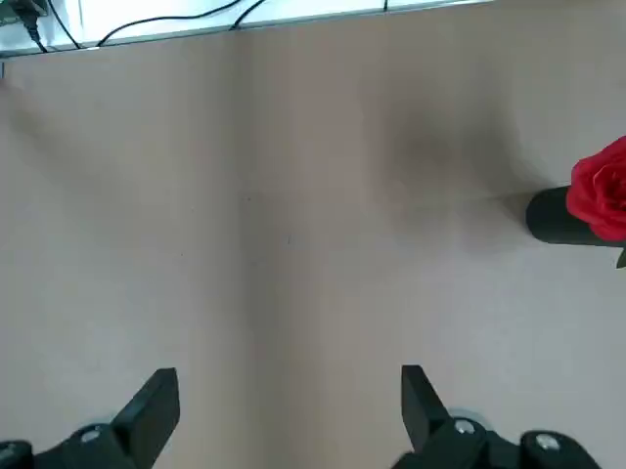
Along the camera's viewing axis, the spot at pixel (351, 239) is 66 centimetres out.
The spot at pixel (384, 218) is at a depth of 66 centimetres.
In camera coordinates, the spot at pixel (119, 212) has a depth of 67 centimetres.
